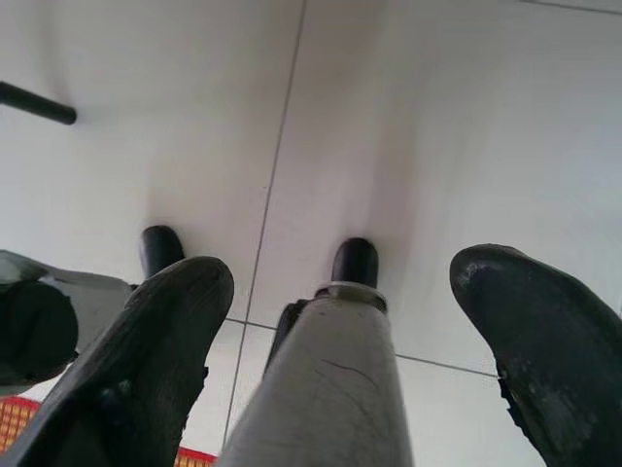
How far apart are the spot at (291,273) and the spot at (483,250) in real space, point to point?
It comes to 573 mm.

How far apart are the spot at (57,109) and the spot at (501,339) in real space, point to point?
It comes to 760 mm.

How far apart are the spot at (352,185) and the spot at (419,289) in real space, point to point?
It comes to 197 mm.

